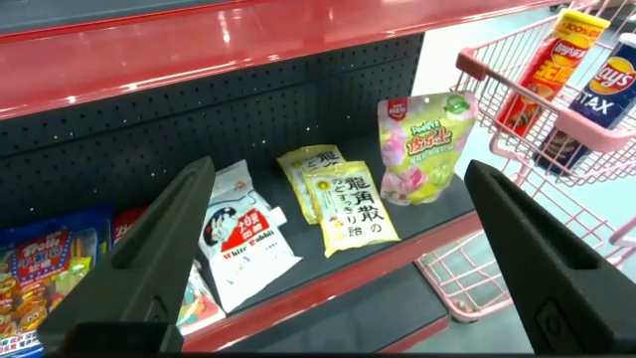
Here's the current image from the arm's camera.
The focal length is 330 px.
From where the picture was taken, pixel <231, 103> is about 56.9 centimetres away.
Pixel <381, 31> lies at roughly 23.4 centimetres from the camera.
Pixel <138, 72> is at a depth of 18.7 centimetres.
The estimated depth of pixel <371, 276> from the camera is 54.9 centimetres.
